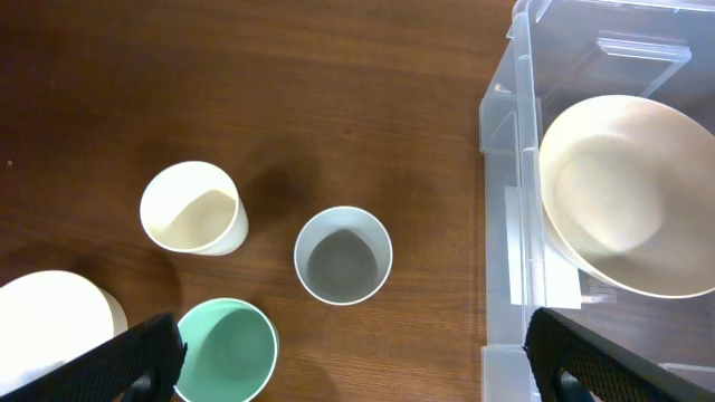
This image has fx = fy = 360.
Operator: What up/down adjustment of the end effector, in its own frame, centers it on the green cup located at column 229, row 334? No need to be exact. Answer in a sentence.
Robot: Move the gripper 19 cm down.
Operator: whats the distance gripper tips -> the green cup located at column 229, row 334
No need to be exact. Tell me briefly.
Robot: 28 cm in a straight line.
